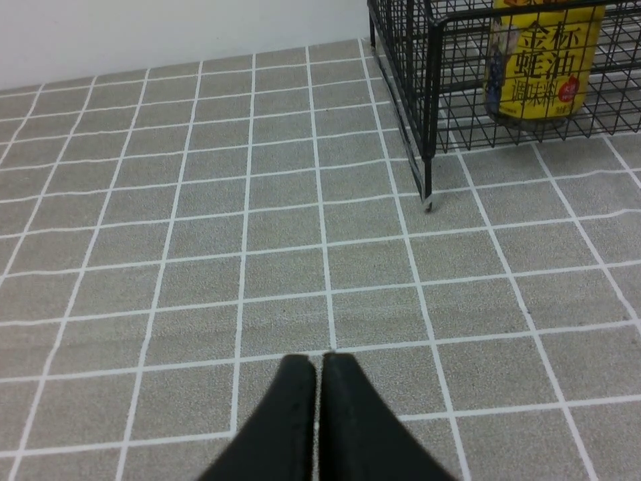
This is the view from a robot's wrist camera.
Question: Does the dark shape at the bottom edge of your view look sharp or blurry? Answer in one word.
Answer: Blurry

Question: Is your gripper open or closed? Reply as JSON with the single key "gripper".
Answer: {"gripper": "closed"}

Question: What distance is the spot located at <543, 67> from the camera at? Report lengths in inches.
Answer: Roughly 15.1 in

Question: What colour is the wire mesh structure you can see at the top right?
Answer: The wire mesh structure is black.

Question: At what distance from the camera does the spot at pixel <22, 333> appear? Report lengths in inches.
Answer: Roughly 12.5 in

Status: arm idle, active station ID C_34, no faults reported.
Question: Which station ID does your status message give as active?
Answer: Station C_34

